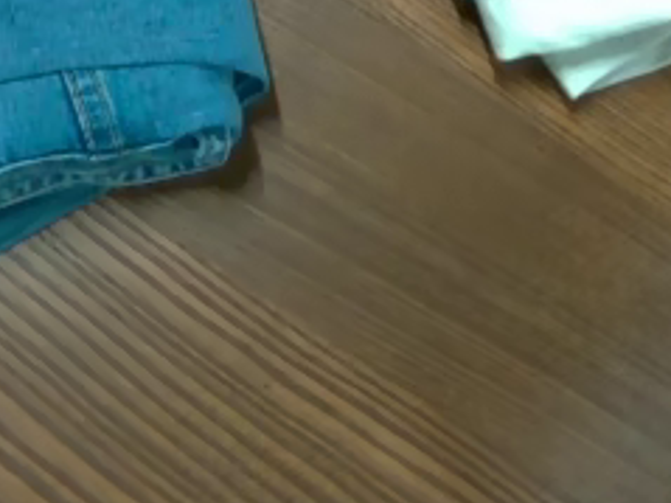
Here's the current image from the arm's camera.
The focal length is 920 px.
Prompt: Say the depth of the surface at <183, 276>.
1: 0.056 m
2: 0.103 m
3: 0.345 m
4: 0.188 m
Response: 3

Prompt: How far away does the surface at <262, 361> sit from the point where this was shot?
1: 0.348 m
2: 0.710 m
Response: 1

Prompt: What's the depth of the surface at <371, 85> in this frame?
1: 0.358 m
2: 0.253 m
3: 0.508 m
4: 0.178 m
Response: 1

